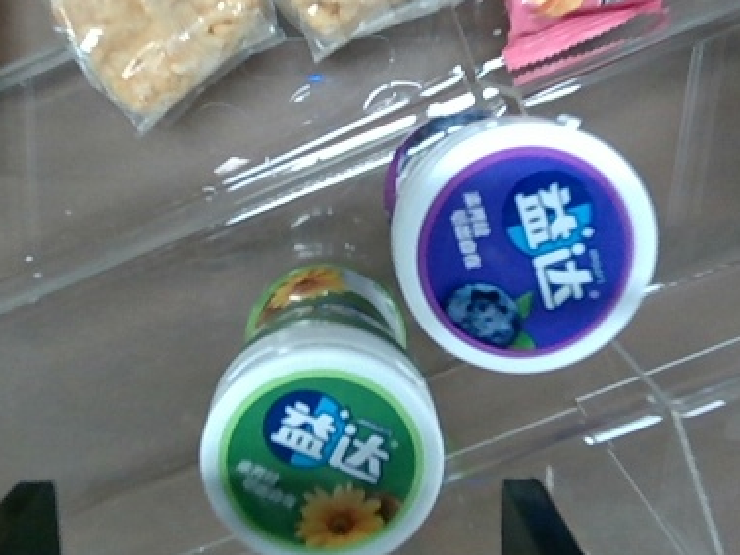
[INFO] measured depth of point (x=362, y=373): 0.166 m.
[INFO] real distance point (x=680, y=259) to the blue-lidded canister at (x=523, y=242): 0.208 m.
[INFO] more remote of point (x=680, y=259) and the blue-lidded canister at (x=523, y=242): Point (x=680, y=259).
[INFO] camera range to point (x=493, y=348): 0.164 m.
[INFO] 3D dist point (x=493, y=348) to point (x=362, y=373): 0.029 m.
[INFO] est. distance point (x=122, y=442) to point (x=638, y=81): 0.280 m.
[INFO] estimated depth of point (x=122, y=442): 0.350 m.
